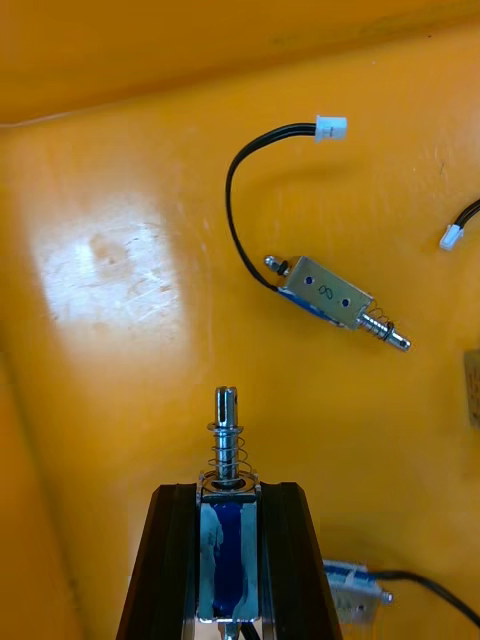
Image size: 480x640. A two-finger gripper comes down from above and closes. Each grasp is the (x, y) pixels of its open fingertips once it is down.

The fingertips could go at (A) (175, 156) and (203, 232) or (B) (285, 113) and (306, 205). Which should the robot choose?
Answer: B

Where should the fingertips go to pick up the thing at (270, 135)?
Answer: [[259, 118], [280, 207]]

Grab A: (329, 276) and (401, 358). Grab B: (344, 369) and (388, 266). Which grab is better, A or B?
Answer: B

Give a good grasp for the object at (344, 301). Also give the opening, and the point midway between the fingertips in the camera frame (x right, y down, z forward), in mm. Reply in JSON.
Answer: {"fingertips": [[305, 346], [356, 257]], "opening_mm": 38, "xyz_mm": [37, -3, 146]}

